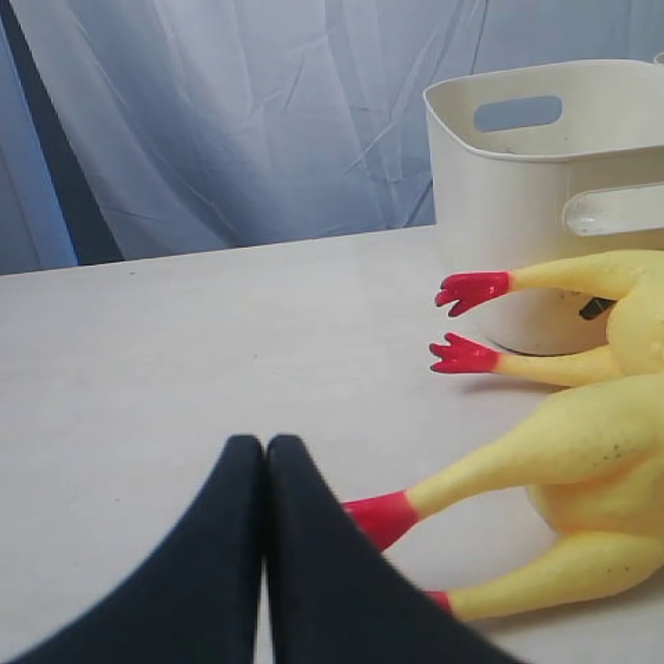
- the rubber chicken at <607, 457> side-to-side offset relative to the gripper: 13.9 cm right.
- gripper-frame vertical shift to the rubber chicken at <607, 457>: 8.4 cm down.
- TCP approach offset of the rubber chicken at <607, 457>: 13.7 cm.
